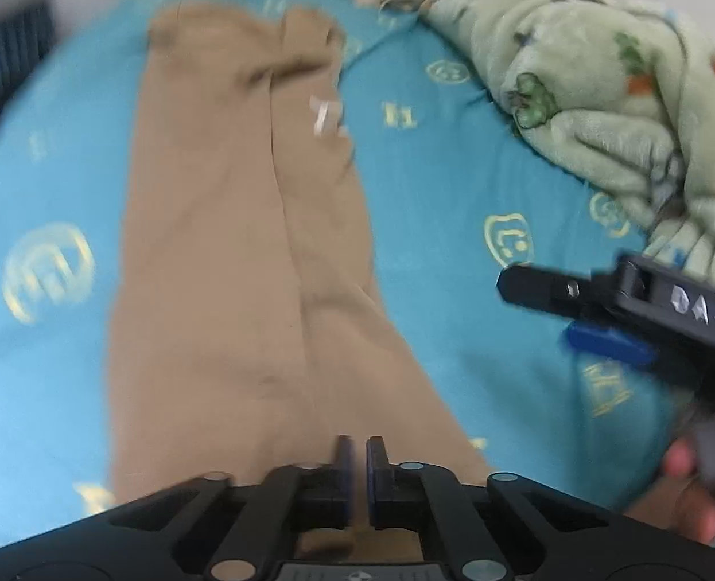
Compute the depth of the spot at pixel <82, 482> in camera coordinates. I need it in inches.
Around 7.9 inches.

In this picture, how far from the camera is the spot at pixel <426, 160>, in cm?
Around 43.8 centimetres.

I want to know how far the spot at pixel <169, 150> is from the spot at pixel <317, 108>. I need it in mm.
Around 151 millimetres.

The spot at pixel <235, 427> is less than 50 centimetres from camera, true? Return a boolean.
True

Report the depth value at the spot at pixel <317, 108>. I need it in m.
Around 0.409 metres.

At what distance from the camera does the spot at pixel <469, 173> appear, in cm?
Around 45.0 centimetres.

